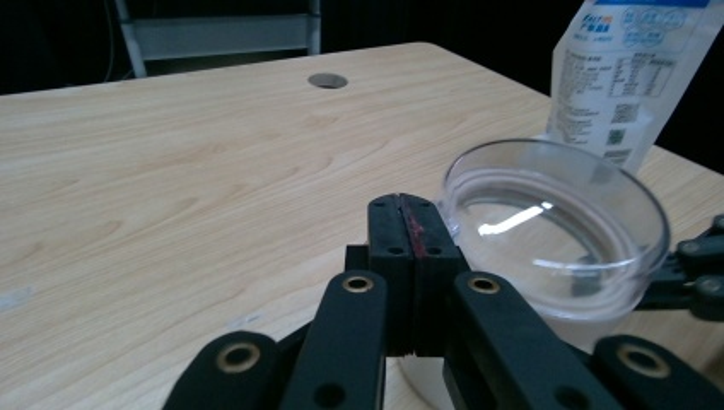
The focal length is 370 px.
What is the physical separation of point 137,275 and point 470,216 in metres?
0.191

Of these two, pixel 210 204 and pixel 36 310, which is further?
pixel 210 204

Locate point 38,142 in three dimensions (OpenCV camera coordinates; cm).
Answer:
(-26.7, -5.2, 30.3)

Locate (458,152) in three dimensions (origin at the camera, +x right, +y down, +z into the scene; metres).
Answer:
(0.093, -0.051, 0.360)

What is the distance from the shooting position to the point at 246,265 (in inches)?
9.05

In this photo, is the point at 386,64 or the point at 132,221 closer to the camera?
the point at 132,221

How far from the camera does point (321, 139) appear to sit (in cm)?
35.2

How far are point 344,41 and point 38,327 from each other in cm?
200.6

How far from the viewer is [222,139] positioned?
0.336 meters

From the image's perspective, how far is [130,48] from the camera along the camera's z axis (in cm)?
133.3

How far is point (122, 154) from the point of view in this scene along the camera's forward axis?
303 mm

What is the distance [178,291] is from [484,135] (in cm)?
32.0

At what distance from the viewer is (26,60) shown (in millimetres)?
1143

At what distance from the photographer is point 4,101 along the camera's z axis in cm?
34.5

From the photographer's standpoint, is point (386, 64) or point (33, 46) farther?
point (33, 46)

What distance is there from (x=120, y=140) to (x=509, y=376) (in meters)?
0.361

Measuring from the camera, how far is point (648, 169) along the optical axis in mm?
371
